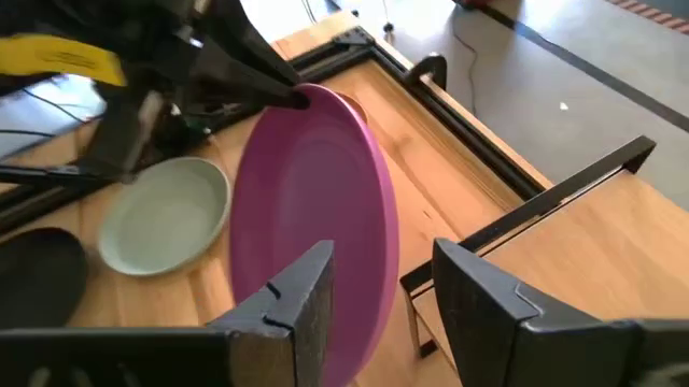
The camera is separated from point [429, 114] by 53.2 centimetres.
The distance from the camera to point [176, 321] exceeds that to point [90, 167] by 24.7 centimetres.
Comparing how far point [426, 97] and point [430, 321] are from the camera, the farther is point [426, 97].
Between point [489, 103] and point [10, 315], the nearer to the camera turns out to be point [10, 315].
